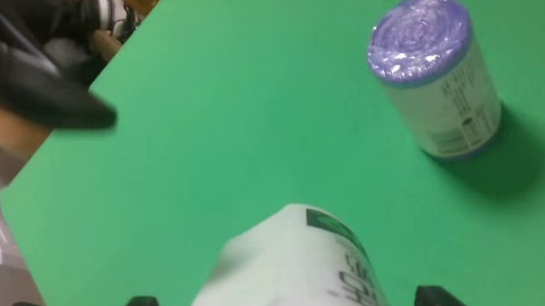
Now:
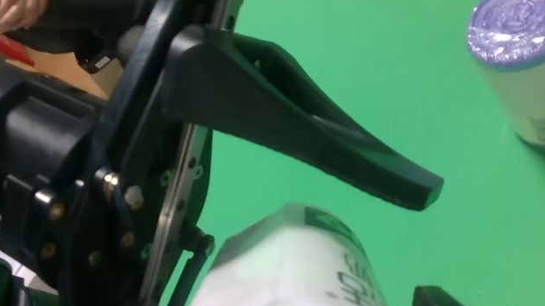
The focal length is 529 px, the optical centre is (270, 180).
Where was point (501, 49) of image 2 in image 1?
[398, 66]
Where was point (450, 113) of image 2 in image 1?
[360, 127]
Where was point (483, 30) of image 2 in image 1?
[382, 49]
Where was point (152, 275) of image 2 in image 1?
moved
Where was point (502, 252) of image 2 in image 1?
[410, 261]
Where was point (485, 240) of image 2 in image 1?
[394, 250]
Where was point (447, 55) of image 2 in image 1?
[357, 71]
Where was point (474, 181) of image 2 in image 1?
[383, 193]
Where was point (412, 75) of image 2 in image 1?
[325, 90]
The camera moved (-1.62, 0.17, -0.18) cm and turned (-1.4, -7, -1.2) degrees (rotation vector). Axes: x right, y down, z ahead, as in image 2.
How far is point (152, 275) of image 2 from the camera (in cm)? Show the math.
Match in image 1: it moved, so can't triangulate
Depth ≈ 18.7 cm
